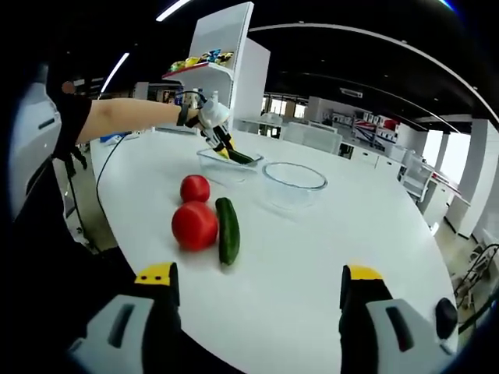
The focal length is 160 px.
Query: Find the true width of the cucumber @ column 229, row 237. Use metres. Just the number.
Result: 0.031
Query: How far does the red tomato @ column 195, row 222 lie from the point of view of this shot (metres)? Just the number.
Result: 0.218
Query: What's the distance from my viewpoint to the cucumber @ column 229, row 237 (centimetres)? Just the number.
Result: 24.0
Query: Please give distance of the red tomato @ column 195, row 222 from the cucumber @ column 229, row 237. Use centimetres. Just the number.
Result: 5.7
